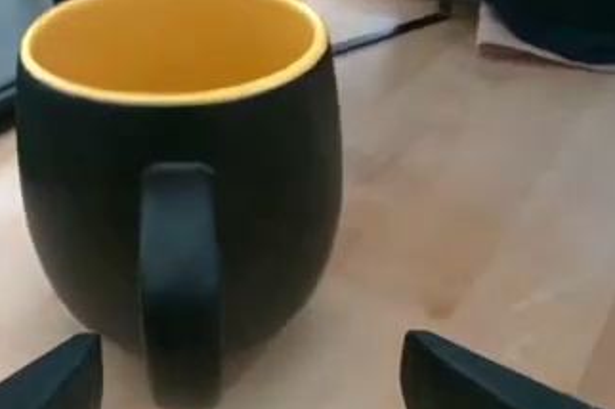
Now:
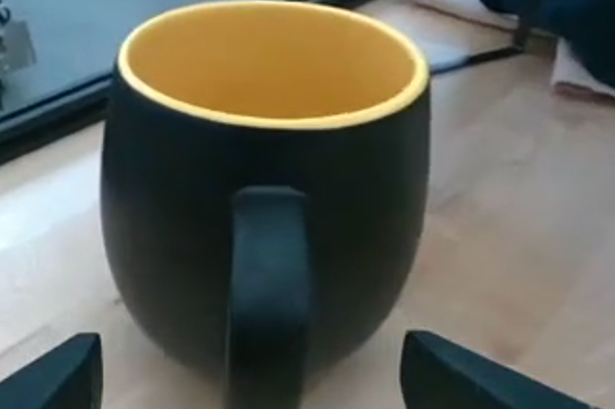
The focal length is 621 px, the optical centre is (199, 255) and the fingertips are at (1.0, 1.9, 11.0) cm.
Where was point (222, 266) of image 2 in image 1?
[132, 247]
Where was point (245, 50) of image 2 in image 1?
[153, 32]
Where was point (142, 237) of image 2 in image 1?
[61, 227]
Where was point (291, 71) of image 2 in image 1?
[201, 49]
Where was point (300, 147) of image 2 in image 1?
[204, 121]
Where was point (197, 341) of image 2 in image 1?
[129, 326]
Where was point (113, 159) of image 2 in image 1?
[26, 151]
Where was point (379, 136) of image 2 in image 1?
[283, 104]
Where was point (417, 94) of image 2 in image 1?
[316, 59]
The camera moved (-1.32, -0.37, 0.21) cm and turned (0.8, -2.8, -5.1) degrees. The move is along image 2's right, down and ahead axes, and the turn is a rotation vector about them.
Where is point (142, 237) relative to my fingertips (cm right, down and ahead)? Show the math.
In image 1: (61, 227)
Lens distortion: small
With the camera's turn undone = (61, 227) rotated by (-0.8, 2.8, 5.1) degrees = (95, 225)
Shift in x = 95 − 142 = -47 px
Pixels from centre = 95 − 199 = -104 px
Depth = (focal length × move right − pixels from centre × move ahead) ÷ shift = (621 × (-1.32) − (-104) × 0.21) ÷ (-47) = (-819.72 − (-21.84)) ÷ (-47) = -797.88 ÷ (-47) = 17.0 cm
Right of the camera = (x − centre x) × depth ÷ focal length = (142 − 199) × 17.0 ÷ 621 = -1.6 cm
Down from the camera = (y − centre y) × depth ÷ focal length = (237 − 255) × 17.0 ÷ 621 = -0.5 cm
From the fingertips = (right, down, depth) − fingertips = (-1.6, -0.5, 17.0) − (1.0, 1.9, 11.0) = (-2.6, -2.4, 6.0) cm
If I closed now, would that point be between the fingertips? no
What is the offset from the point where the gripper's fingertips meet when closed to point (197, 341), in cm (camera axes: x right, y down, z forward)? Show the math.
In image 1: (129, 326)
Lens distortion: small
With the camera's turn undone = (129, 326) rotated by (-0.8, 2.8, 5.1) degrees = (153, 329)
Shift in x = 153 − 197 = -44 px
Pixels from centre = 153 − 199 = -46 px
Depth = (focal length × move right − pixels from centre × move ahead) ÷ shift = (621 × (-1.32) − (-46) × 0.21) ÷ (-44) = (-819.72 − (-9.66)) ÷ (-44) = -810.06 ÷ (-44) = 18.4 cm
Right of the camera = (x − centre x) × depth ÷ focal length = (197 − 199) × 18.4 ÷ 621 = -0.1 cm
Down from the camera = (y − centre y) × depth ÷ focal length = (341 − 255) × 18.4 ÷ 621 = 2.5 cm
From the fingertips = (right, down, depth) − fingertips = (-0.1, 2.5, 18.4) − (1.0, 1.9, 11.0) = (-1.1, 0.6, 7.4) cm
If I closed now, would that point be between the fingertips? no
